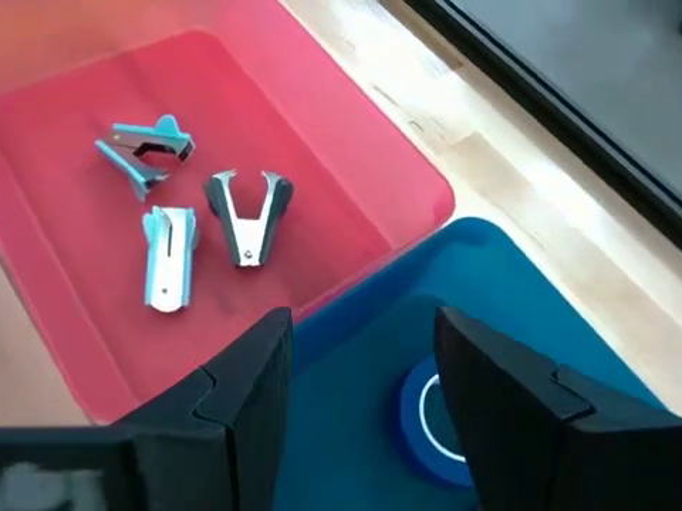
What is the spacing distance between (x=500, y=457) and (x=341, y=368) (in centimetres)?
16.4

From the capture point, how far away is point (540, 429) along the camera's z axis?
70 mm

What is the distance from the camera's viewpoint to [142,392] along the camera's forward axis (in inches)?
8.73

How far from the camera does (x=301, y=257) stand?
26.8cm

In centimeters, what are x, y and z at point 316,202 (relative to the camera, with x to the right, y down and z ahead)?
(-1.6, -3.3, 28.7)

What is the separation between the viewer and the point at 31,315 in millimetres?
232

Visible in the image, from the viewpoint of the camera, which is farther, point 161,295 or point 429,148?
point 429,148

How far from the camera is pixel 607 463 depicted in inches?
2.24

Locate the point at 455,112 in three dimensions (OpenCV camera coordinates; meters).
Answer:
(0.084, -0.105, 0.341)

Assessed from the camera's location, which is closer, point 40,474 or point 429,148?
point 40,474

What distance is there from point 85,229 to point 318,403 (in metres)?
0.161

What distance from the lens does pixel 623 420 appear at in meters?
0.061

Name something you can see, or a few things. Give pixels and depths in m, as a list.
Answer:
- blue tape roll (425,412): 0.216 m

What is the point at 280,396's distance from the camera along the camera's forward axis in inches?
3.50

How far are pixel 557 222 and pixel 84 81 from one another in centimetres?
32.9

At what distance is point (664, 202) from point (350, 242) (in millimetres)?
214

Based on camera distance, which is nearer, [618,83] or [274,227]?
[274,227]

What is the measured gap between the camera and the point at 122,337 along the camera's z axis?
23.2cm
